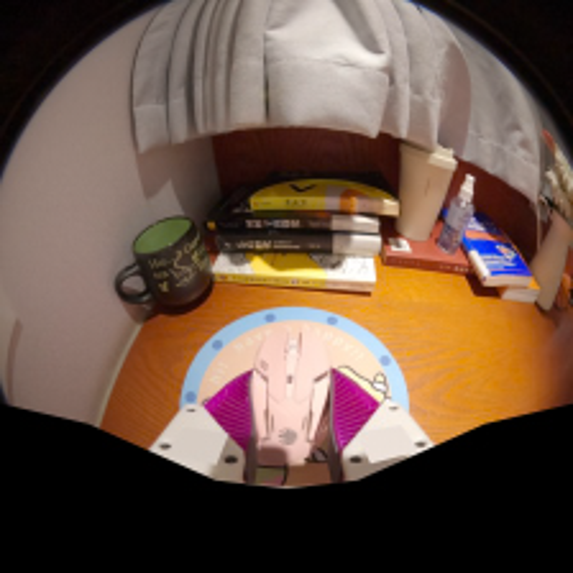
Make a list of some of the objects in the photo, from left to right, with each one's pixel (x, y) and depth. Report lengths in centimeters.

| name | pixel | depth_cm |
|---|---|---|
| black mug | [172, 259] | 21.0 |
| book | [234, 211] | 30.5 |
| book | [267, 269] | 28.2 |
| book | [272, 241] | 28.7 |
| book | [328, 195] | 27.5 |
| round mouse pad | [354, 351] | 21.4 |
| book | [400, 251] | 29.4 |
| clear spray bottle | [461, 208] | 23.1 |

